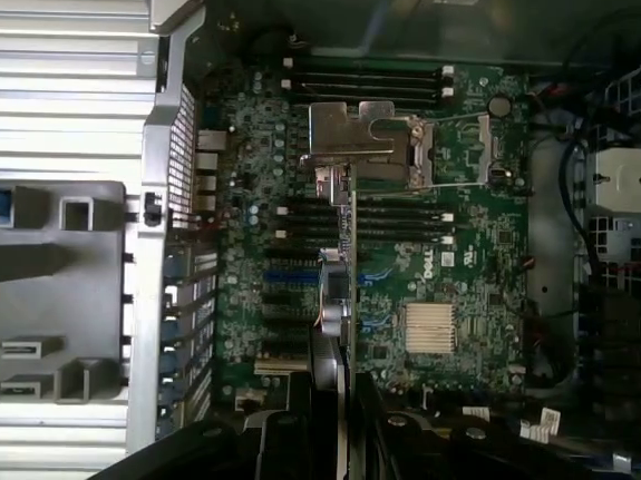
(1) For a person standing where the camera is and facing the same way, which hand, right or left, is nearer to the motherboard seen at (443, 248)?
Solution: right
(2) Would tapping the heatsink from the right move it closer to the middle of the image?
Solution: yes
